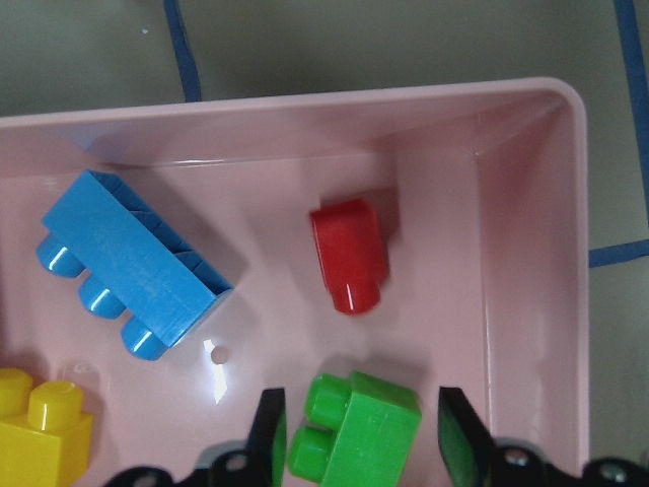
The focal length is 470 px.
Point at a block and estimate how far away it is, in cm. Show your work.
Location: (368, 416)
Edge pixels: (307, 418), (408, 452)
Size in the image = sqrt((408 - 307)**2 + (452 - 418)**2) = 107 px
Real size ~ 5.6 cm
Distance = focal length * real size / size in the image = 470 * 5.6 / 107 = 24.6 cm
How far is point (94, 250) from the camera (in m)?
0.246
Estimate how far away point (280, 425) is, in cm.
13.6
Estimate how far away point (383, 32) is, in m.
0.262
